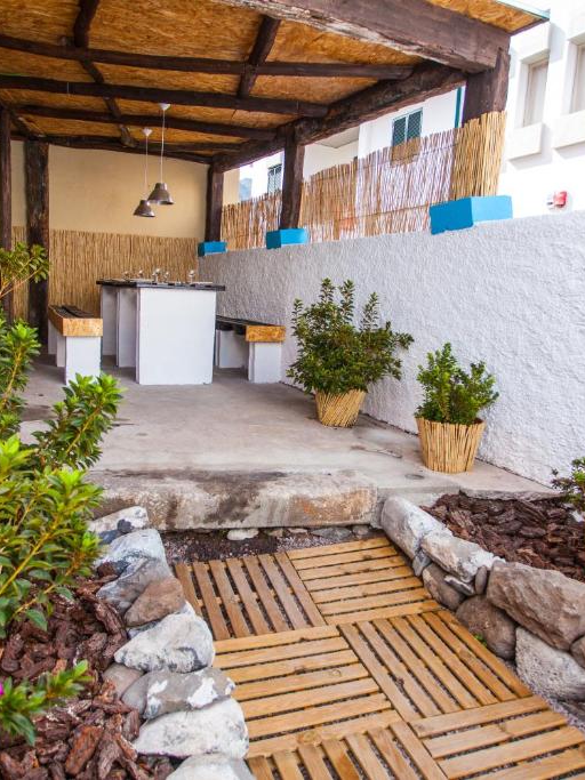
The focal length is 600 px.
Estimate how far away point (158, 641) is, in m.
1.905
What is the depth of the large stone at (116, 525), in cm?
267.0
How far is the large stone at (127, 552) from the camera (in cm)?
243.2
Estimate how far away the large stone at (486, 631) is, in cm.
245.7
